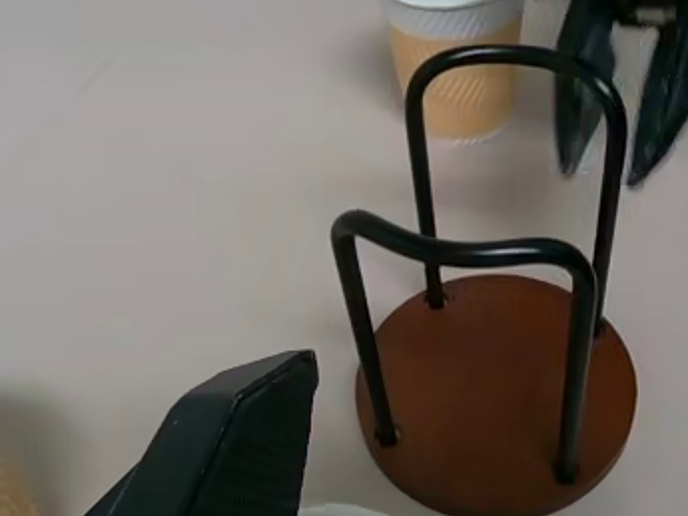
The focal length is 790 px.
Give me the range from the camera to the surface at (200, 513). (in metres) Leave out the unit.
0.069

how far away is the surface at (617, 417) from the camera in this shot
(in metres) Leave out the unit.
0.259

Checking: how far is the surface at (471, 144) from my camera right now, in metres? Leave out the unit.
0.367

Depth to the surface at (617, 373), please. (in metres) Leave out the unit.
0.271

Check which of the surface at (172, 263) and the surface at (535, 475) is farther from the camera.
surface at (172, 263)

